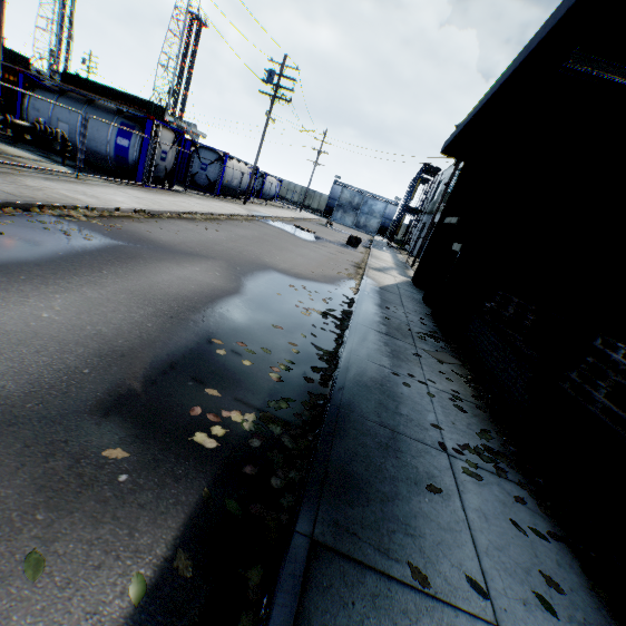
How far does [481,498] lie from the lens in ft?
11.9

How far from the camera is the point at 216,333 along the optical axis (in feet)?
17.8

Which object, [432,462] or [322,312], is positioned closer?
[432,462]

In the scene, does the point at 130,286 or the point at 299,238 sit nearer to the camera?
the point at 130,286

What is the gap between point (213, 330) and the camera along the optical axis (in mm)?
5503

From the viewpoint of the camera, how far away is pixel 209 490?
2803 mm

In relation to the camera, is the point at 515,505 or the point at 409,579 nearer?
the point at 409,579

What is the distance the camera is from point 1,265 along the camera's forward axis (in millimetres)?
5034

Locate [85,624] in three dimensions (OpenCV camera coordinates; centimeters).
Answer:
(-117, 160, 179)

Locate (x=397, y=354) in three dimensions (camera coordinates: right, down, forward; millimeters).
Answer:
(1599, 798, 6836)

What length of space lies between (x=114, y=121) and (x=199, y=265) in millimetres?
12465

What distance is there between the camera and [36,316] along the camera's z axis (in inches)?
164

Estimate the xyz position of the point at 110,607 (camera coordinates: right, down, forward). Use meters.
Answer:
(-1.10, 1.60, 1.90)

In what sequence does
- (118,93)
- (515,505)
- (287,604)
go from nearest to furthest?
(287,604), (515,505), (118,93)

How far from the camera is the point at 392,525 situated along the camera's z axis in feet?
9.45

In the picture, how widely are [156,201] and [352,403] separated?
1296cm

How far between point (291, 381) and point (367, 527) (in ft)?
7.68

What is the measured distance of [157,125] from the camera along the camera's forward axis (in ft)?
54.1

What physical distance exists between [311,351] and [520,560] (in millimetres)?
3800

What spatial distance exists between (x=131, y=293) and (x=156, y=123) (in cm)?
1444

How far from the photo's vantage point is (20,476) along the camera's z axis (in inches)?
93.2

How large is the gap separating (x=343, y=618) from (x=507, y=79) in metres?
9.06

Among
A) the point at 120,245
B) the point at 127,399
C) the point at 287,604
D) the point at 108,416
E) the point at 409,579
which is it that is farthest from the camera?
the point at 120,245
